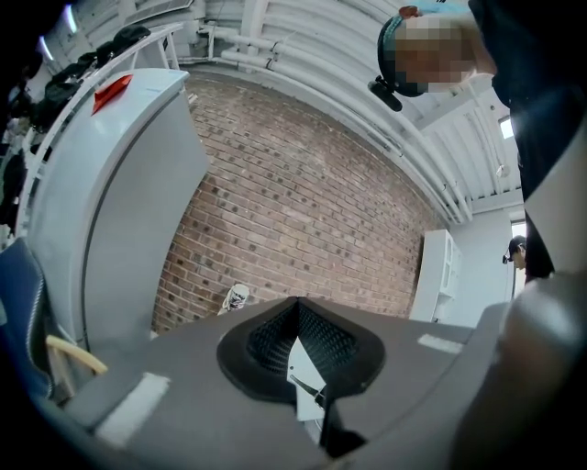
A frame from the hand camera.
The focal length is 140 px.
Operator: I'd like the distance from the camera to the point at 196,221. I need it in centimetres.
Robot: 70.6 cm
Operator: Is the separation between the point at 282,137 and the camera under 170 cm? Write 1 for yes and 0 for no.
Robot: 1
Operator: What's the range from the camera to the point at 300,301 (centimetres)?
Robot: 9.9 cm
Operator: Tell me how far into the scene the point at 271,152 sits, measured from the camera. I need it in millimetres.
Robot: 876 mm
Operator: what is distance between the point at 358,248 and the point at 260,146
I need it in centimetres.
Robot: 102.1 cm
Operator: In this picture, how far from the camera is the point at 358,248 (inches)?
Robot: 39.1 in
